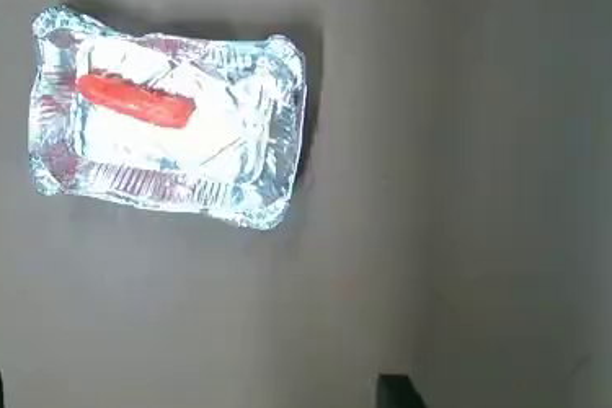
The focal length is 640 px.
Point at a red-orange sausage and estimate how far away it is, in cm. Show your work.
Pixel: (162, 108)
Opposite edges: (77, 83), (189, 116)
Apparent size = √((189 - 77)² + (116 - 83)²) = 117 px
True size ≈ 10.0 cm
Depth = focal length · true size / apparent size = 640 · 10.0 / 117 = 54.7 cm
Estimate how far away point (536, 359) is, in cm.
58.6
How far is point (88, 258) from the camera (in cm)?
60.0
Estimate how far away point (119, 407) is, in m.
0.638
